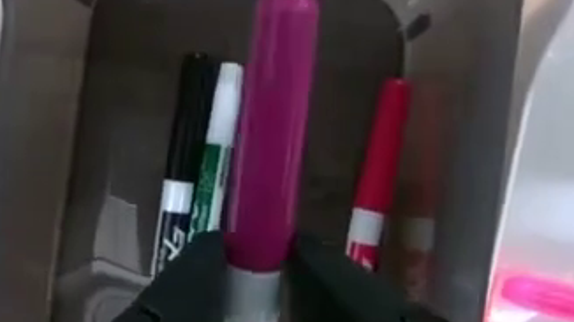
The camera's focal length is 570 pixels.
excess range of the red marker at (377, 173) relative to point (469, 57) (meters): 0.03
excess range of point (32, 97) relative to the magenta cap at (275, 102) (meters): 0.10
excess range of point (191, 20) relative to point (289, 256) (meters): 0.11
